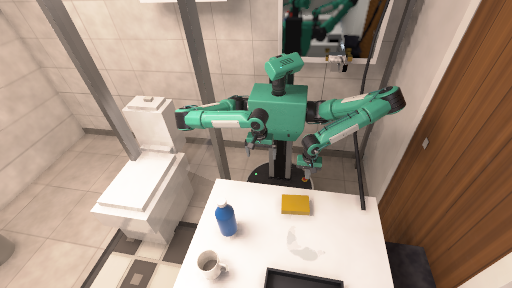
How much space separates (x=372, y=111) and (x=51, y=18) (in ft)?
5.141

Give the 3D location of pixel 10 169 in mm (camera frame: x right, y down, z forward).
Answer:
(-2394, 249, 2338)

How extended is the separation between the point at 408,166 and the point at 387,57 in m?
0.903

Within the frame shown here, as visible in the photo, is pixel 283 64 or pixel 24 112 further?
pixel 24 112

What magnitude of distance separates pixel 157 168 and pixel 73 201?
1215mm

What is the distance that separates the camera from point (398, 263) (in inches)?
42.88

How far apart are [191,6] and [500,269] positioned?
1.447 metres

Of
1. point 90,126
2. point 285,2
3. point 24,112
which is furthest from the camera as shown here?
point 90,126

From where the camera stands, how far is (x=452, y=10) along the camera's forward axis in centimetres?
114.3

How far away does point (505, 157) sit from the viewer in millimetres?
731

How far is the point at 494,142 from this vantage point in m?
0.777

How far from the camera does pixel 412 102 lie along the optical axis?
1476 millimetres

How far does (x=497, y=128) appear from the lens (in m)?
0.770

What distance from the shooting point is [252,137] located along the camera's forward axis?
101.8 cm

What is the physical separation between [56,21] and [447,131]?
6.262ft

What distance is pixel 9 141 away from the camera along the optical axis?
231.0cm

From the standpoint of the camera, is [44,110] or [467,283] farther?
[44,110]

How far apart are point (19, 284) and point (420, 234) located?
270.9 centimetres

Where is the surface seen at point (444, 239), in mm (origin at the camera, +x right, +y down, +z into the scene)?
(775, 393, 987)

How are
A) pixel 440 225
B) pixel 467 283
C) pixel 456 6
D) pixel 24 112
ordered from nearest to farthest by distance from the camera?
pixel 467 283, pixel 440 225, pixel 456 6, pixel 24 112

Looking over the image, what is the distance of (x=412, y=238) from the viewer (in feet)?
4.094

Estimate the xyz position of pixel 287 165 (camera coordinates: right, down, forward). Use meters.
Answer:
(0.251, 0.171, 1.910)
